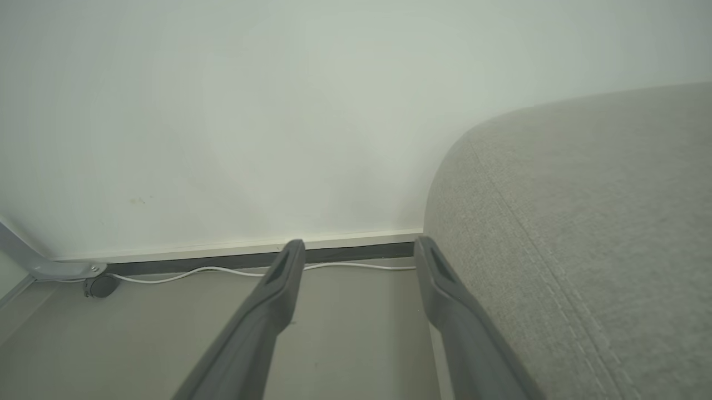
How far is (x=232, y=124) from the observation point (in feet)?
1.499

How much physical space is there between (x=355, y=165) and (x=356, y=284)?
0.249 metres

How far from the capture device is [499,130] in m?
0.247

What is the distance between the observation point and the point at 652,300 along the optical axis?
0.098 metres

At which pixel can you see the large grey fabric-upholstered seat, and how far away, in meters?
(584, 250), 0.127 meters

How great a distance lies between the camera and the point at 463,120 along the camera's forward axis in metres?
0.433

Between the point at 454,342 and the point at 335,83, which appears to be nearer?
the point at 454,342

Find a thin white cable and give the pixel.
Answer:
[222,269]

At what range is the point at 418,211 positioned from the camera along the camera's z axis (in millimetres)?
556

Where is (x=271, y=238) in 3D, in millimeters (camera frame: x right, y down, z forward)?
(-191, 39, 621)

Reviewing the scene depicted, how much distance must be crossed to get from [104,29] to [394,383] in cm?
67.3

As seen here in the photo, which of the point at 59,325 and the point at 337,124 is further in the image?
the point at 59,325

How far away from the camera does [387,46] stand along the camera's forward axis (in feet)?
1.226

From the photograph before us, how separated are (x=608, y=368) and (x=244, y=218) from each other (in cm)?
59.7

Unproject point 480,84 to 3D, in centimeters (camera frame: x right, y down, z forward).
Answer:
(18.2, -19.9, 39.7)

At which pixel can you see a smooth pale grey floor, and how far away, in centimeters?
(345,333), 49.6 centimeters

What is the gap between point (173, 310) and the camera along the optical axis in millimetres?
598

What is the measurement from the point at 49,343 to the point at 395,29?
3.062ft

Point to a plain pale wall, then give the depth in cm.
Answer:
(278, 110), 43.8 cm

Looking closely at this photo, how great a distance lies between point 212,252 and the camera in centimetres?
64.1
